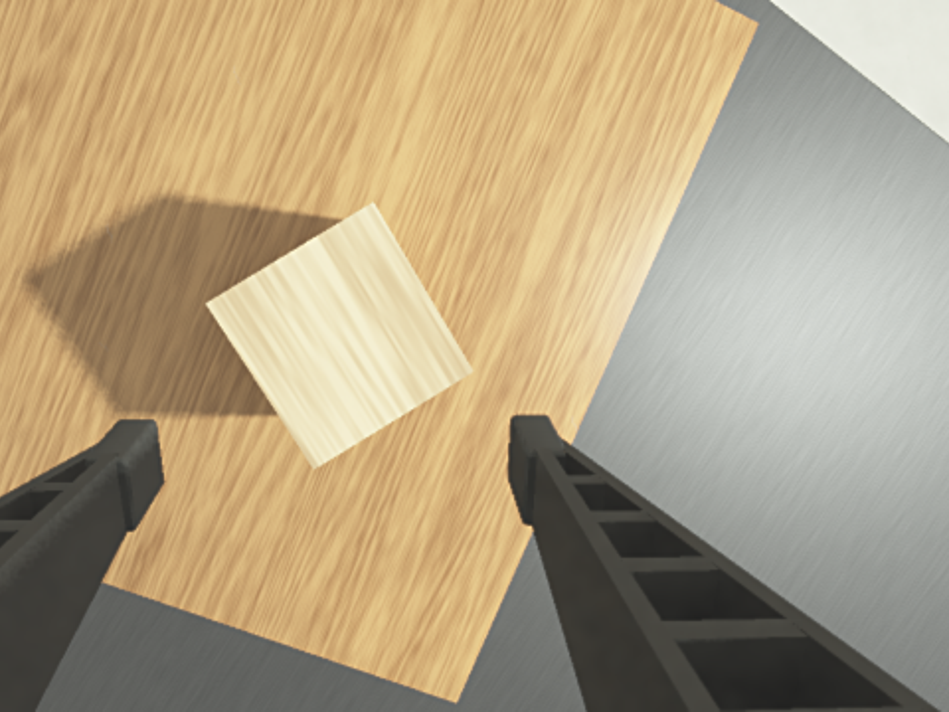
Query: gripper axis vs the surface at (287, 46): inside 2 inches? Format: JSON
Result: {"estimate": false}
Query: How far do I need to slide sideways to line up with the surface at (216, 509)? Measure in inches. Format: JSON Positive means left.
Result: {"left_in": 2.6}
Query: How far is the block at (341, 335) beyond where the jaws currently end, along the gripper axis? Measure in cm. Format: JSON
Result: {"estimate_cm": 8.8}
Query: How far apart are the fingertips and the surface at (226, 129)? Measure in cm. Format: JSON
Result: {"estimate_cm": 19.8}
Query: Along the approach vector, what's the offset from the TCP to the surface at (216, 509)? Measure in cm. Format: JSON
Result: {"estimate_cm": 14.8}
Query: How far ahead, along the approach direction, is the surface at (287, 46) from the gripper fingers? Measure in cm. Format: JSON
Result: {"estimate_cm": 19.1}
